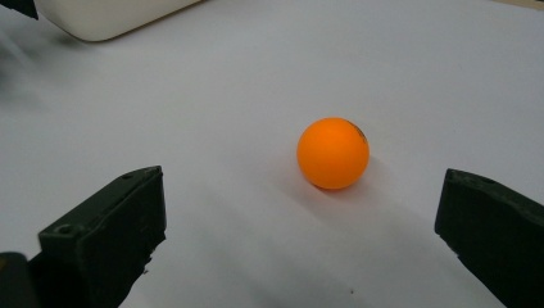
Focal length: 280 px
### Before I pick it up, is the ball at (332, 153) wider than 1.7 cm?
Yes

### Tell me how far into the scene the ball at (332, 153) sits, measured from the camera.
14.4 cm

